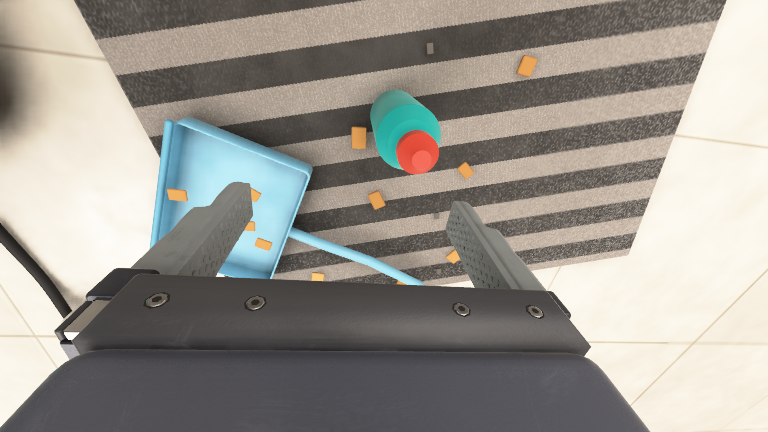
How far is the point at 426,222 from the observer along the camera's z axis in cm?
48.3

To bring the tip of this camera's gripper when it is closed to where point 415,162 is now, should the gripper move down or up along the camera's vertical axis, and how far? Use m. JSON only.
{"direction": "up", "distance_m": 0.039}

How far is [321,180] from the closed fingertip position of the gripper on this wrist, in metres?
0.281

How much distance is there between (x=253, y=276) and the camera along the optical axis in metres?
0.479

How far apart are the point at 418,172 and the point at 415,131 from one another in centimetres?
3.4

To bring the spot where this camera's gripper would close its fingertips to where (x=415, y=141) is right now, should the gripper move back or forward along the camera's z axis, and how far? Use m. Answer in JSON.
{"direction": "forward", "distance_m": 0.070}

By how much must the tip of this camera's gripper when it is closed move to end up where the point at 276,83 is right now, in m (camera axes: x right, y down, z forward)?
(-0.118, -0.161, 0.197)

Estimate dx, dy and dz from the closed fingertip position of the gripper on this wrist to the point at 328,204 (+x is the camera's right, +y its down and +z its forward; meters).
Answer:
(-0.071, -0.013, 0.287)

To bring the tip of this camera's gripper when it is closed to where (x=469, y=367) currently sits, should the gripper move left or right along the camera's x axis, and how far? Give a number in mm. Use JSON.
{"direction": "right", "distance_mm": 34}

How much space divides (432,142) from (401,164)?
3.1 centimetres

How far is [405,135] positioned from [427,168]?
34 millimetres

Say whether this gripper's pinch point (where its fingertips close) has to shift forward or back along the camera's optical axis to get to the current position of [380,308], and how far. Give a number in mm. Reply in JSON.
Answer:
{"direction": "back", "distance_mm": 93}

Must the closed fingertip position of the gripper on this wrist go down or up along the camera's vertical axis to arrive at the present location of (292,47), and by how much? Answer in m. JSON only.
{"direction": "up", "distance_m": 0.196}

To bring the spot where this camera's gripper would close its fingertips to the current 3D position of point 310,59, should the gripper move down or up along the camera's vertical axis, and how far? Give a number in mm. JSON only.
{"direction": "up", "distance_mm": 186}

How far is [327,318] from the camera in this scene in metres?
0.066

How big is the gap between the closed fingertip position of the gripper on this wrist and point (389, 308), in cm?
9.8

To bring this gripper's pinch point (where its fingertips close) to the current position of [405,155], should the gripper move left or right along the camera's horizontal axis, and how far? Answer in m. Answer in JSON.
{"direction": "right", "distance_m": 0.034}

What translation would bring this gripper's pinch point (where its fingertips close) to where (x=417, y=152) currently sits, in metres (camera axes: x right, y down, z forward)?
(0.043, -0.046, 0.066)

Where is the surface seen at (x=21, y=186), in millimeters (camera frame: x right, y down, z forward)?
(-511, -42, 404)

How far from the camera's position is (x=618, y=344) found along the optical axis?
0.730 meters
